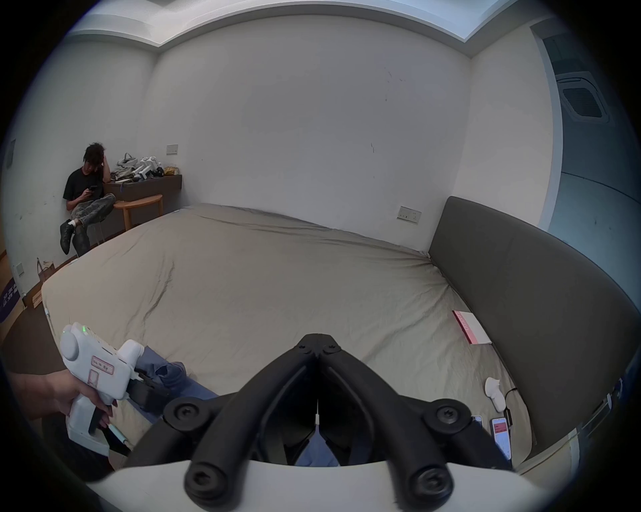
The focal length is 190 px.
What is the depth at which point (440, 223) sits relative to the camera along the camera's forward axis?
122.2 centimetres

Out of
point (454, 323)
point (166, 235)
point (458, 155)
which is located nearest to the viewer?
point (454, 323)

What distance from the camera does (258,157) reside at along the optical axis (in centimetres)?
126.2

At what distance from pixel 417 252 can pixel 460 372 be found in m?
1.050

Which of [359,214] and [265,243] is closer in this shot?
[265,243]

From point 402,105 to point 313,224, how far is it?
111.9cm

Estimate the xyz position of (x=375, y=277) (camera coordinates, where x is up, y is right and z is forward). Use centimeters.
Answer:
(-10.4, 26.1, 88.0)

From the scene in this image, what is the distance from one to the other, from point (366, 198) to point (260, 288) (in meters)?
1.005

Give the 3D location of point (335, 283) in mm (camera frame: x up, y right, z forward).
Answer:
(-114, 62, 772)

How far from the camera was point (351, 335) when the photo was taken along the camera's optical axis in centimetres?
53.4

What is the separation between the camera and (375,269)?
3.159 feet

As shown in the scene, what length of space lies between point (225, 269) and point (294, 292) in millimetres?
296

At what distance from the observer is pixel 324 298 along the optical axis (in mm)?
676

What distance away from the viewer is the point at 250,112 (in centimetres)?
111.0

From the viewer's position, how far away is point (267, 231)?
1133 millimetres

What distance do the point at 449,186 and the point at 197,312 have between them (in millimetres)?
1659

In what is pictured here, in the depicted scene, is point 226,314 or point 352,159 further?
point 352,159

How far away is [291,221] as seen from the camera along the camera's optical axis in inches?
52.89

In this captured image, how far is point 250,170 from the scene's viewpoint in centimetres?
131.1

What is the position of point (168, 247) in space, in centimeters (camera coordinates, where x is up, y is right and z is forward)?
(4.2, -73.7, 72.6)

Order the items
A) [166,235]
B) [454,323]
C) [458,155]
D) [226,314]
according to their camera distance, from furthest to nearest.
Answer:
[458,155]
[166,235]
[454,323]
[226,314]

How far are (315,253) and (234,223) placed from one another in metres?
0.584

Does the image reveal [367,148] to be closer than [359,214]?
Yes
